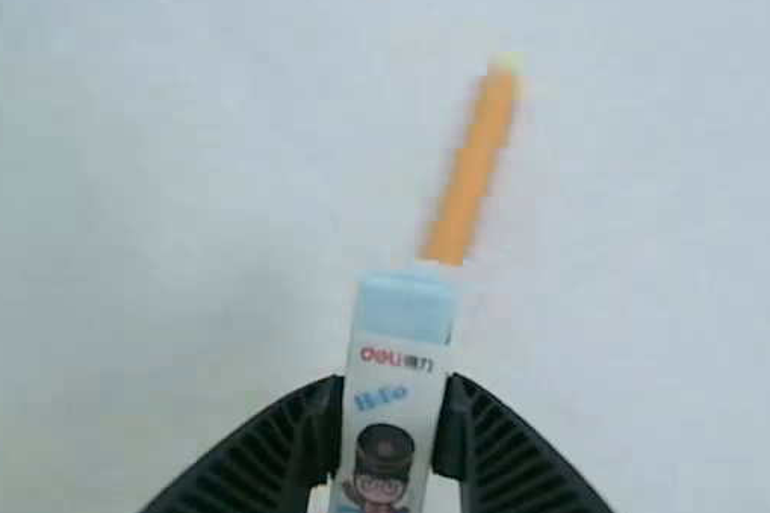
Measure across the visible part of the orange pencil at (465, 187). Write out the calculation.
Physical span ~ 6.1 cm
Opposite edges: (440, 264), (510, 56)
Apparent span = sqrt((510 - 440)**2 + (264 - 56)**2) = 219 px
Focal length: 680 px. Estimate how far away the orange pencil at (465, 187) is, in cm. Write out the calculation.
Distance = focal length * physical span / apparent span = 680 * 6.1 / 219 = 18.9 cm
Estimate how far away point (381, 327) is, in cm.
12.5
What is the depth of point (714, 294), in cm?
19.4
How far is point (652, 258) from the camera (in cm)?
19.5
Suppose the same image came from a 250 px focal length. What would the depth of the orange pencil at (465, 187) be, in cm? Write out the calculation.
Distance = focal length * physical span / apparent span = 250 * 6.1 / 219 = 7.0 cm
